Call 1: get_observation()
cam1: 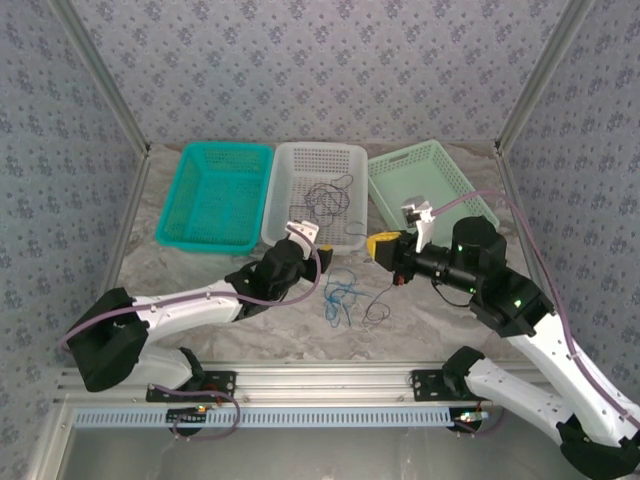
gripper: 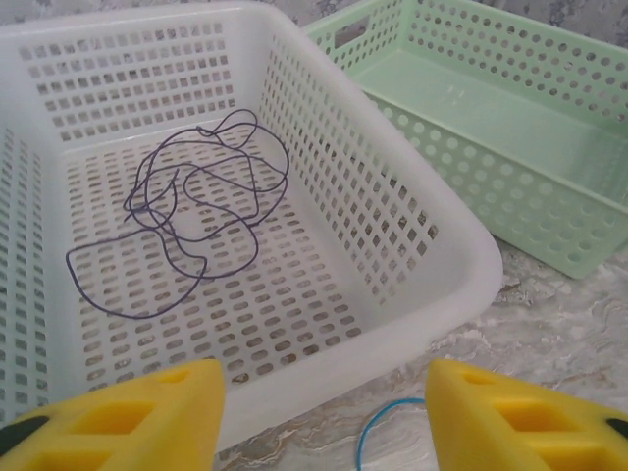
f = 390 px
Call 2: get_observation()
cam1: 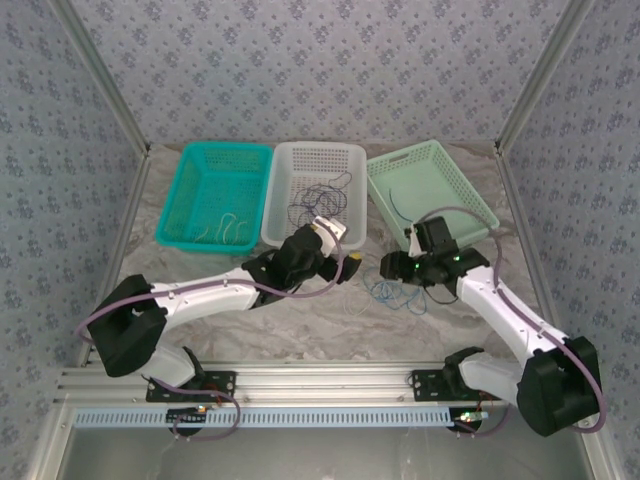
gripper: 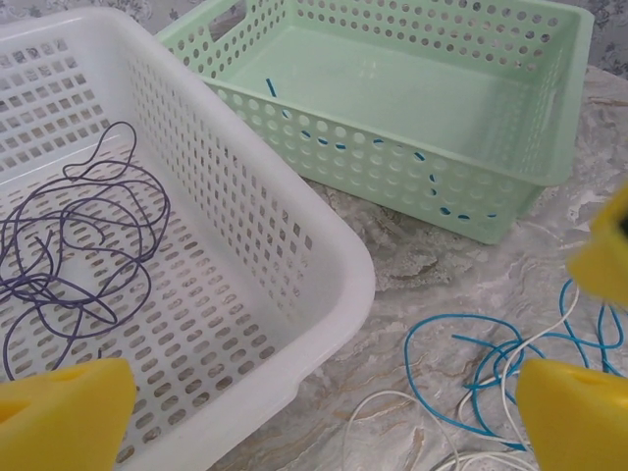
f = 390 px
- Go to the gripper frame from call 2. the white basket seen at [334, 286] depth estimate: 0.180 metres
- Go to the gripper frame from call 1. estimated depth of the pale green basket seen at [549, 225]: 0.282 metres
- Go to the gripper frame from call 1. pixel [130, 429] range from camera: 0.072 metres
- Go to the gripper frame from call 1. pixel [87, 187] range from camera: 0.327 metres
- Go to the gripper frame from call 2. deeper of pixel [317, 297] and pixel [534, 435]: pixel [317, 297]
